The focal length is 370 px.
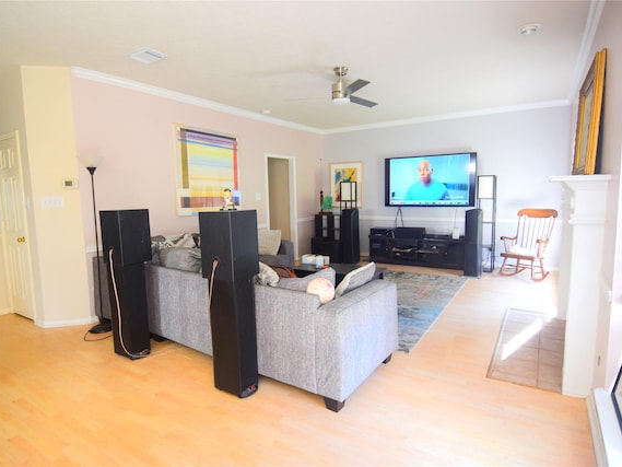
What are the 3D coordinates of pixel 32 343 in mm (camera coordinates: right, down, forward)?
(-2541, 1006, 3310)

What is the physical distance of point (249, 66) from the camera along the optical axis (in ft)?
11.9

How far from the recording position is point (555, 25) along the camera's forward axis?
2.91m

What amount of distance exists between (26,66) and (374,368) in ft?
13.6

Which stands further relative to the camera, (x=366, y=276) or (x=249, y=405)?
(x=366, y=276)

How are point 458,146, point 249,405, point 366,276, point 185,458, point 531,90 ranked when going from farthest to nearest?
1. point 458,146
2. point 531,90
3. point 366,276
4. point 249,405
5. point 185,458

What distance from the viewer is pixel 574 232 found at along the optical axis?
231cm

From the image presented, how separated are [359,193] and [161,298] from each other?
4899 millimetres

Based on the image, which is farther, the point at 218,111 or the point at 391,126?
the point at 391,126

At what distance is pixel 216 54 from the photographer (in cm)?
330

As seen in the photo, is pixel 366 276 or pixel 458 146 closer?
pixel 366 276

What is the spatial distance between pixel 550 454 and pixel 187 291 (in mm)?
2500

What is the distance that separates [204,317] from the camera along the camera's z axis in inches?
110

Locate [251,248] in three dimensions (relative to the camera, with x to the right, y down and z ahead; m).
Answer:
(-0.38, 0.10, 2.36)

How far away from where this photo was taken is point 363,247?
24.3 ft

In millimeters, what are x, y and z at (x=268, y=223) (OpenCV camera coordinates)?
(-723, -166, 6180)

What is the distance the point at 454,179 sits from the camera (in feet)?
20.1

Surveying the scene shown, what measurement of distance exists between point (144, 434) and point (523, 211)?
561 centimetres

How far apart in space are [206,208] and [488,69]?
382 centimetres

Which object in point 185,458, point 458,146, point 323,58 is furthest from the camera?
point 458,146

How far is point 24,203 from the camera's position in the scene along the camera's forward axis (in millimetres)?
3689

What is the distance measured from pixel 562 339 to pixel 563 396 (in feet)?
3.33

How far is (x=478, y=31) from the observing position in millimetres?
2962
